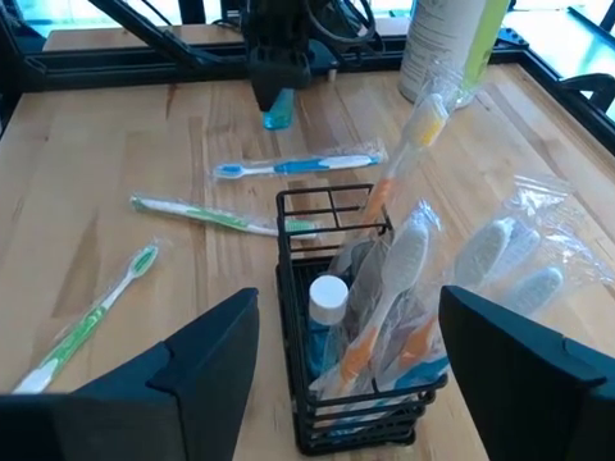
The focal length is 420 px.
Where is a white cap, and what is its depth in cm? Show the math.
Pixel: (327, 290)
Edge pixels: (323, 323), (331, 275)
Size in the image = sqrt((331 - 323)^2 + (323 - 275)^2) = 49 px
True size: about 2.8 cm
Distance = focal length * true size / size in the image = 420 * 2.8 / 49 = 24.0 cm
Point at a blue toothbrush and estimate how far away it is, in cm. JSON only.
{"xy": [292, 167], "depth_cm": 45.9}
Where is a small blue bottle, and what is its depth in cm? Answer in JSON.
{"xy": [278, 115], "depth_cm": 49.8}
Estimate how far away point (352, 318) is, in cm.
24.0
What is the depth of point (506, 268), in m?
0.168
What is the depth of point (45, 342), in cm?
31.8
